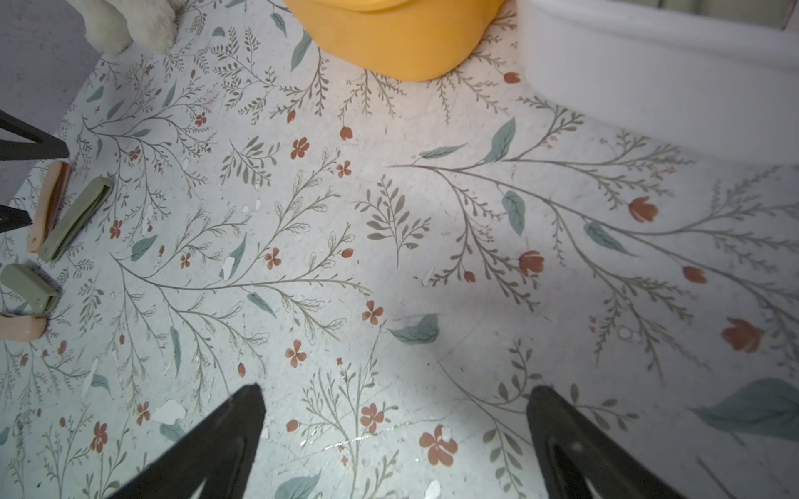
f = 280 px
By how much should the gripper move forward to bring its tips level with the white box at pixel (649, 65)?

5.1 centimeters

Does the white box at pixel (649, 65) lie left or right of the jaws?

Right

